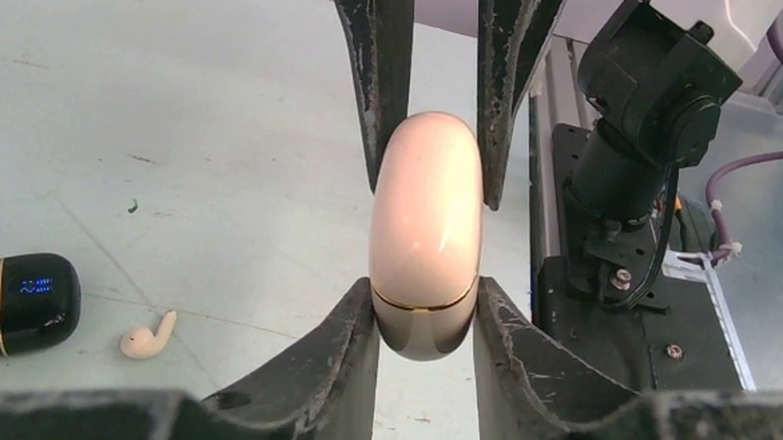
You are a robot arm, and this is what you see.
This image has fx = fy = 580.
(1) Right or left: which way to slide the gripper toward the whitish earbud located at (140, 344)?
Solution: left
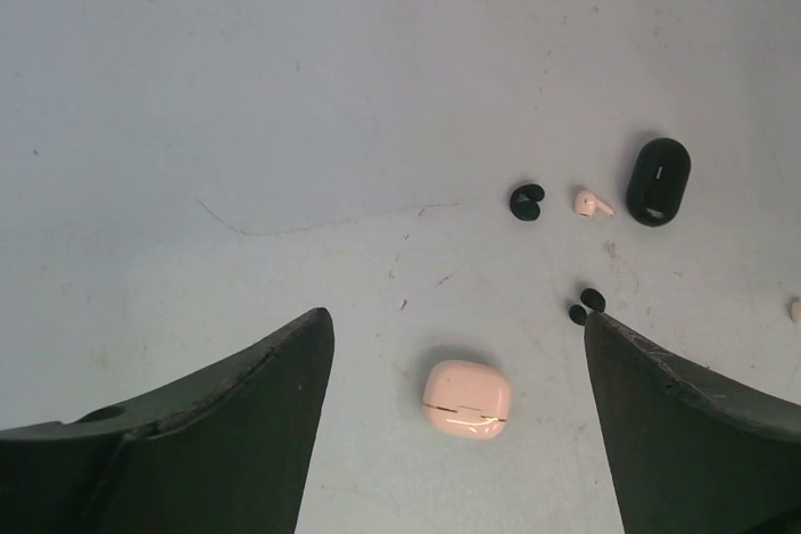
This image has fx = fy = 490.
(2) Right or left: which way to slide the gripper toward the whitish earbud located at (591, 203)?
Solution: right
